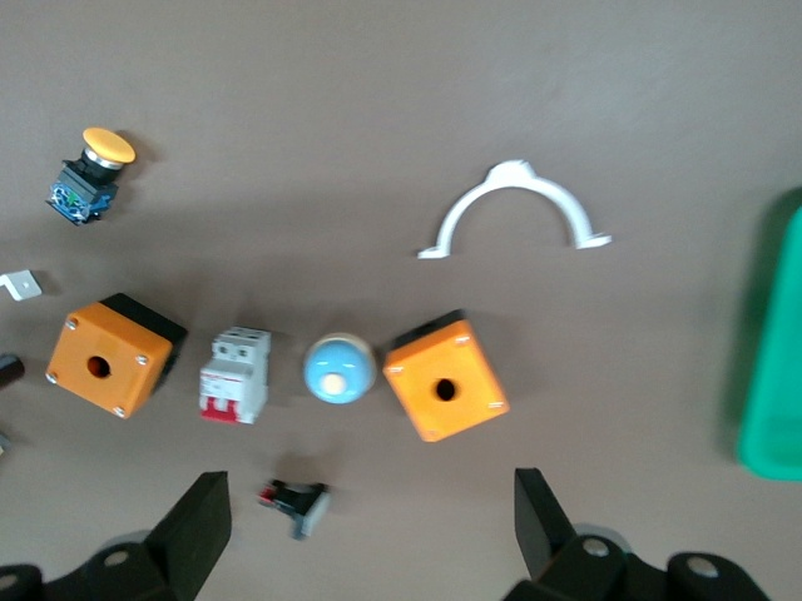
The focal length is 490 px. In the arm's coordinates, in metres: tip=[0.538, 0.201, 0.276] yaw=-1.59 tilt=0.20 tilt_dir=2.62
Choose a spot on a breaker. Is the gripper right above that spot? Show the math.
Breaker: at (234, 374)
Going straight down, the gripper lands at: (418, 278)
Gap right in the picture ~ -0.150 m
Gap up in the picture ~ -0.068 m
Picture right, in the arm's axes = (cos(yaw), sin(yaw)) = (cos(-1.59), sin(-1.59)) = (-0.019, -1.000)
Picture up, in the arm's axes = (-sin(yaw), cos(yaw)) = (1.000, -0.019)
Move = gap right * picture right + gap up * picture up = -0.150 * (-0.019, -1.000) + (-0.068) * (1.000, -0.019) = (-0.065, 0.151) m
New position = tip + move = (0.538, 0.201) + (-0.065, 0.151) = (0.473, 0.352) m
Length of the move = sqrt((-0.065)**2 + 0.151**2) = 0.164 m
Lined up (within 0.02 m)? 0.164 >= 0.02, so no
